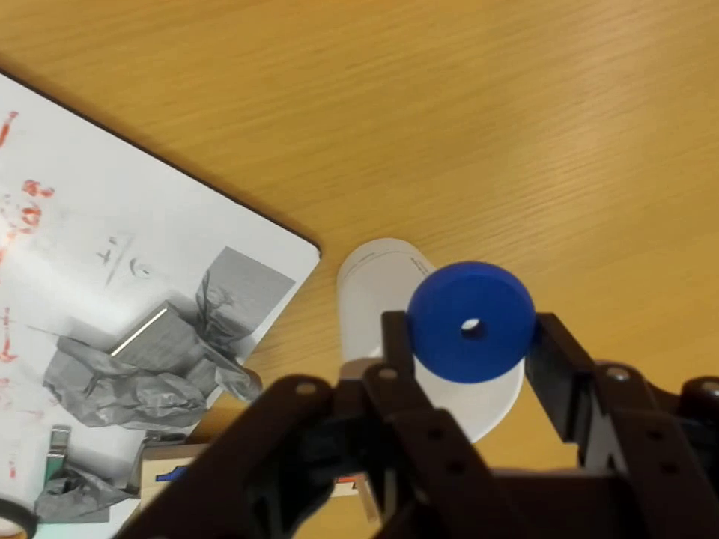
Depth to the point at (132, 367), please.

It's roughly 32.3 centimetres from the lens.

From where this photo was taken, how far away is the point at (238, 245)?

About 31.0 centimetres from the camera.

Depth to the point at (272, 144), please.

Its depth is about 29.2 centimetres.

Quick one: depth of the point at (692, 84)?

It's about 32.0 centimetres away.

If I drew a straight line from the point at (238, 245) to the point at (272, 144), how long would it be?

6.0 centimetres

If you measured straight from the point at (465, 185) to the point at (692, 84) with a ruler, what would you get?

Around 14.5 centimetres.

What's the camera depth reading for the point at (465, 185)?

Roughly 32.5 centimetres.

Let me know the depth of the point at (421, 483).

The camera is 8.5 centimetres from the point at (421, 483).

